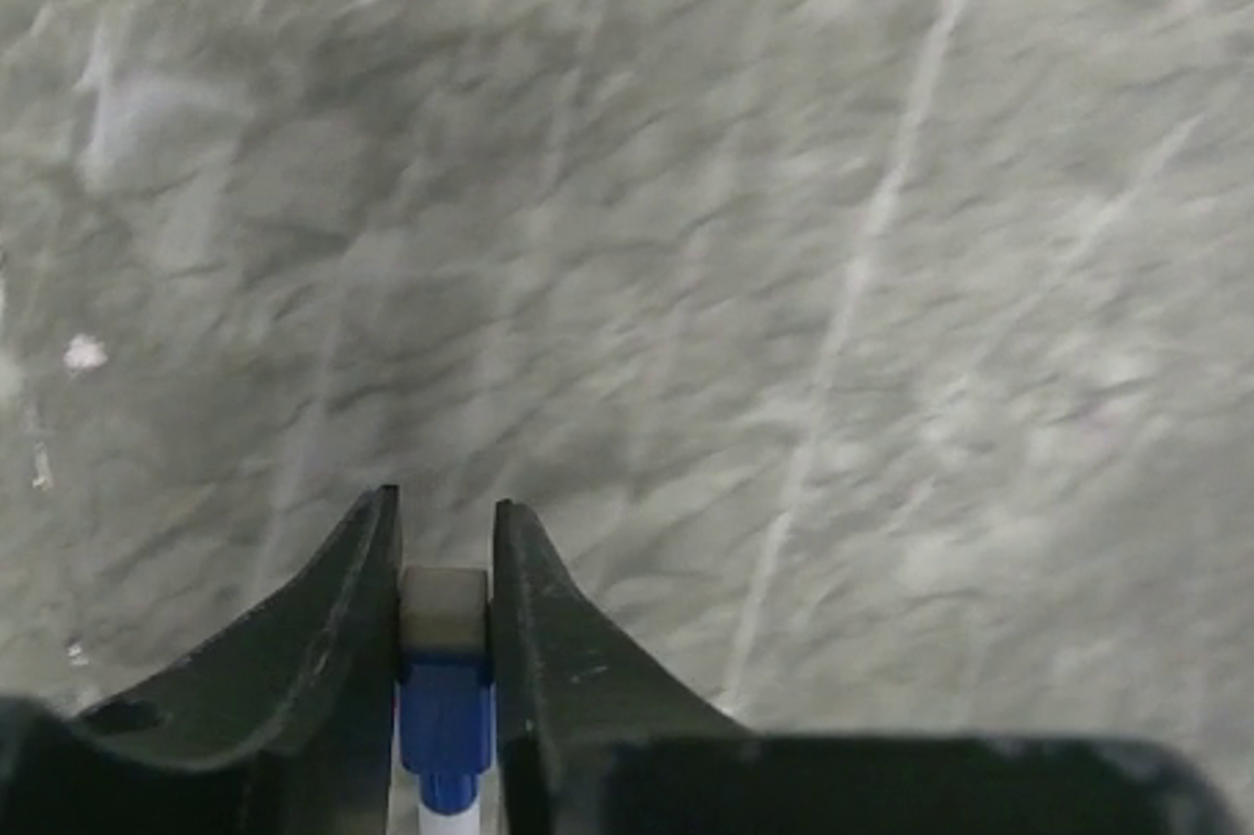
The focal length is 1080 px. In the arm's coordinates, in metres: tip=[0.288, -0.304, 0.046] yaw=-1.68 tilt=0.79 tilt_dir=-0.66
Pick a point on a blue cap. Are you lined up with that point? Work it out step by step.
Blue cap: pixel (450, 693)
Going straight down, the gripper lands at: (368, 460)
Offset right in the picture ≈ -0.013 m (measured parallel to the ground, though from here the point appears right of the landing spot)
Offset up in the picture ≈ -0.010 m
Picture right, in the arm's axes = (cos(yaw), sin(yaw)) = (cos(-1.68), sin(-1.68)) = (-0.109, -0.994)
Picture up, in the arm's axes = (-sin(yaw), cos(yaw)) = (0.994, -0.109)
Move = offset right · picture right + offset up · picture up = -0.013 · (-0.109, -0.994) + (-0.010) · (0.994, -0.109) = (-0.009, 0.014) m
Goal = tip + move = (0.288, -0.304) + (-0.009, 0.014) = (0.279, -0.290) m
Length of the move = √((-0.009)² + 0.014²) = 0.017 m
Lined up (within 0.02 m)? 0.017 < 0.02, so yes
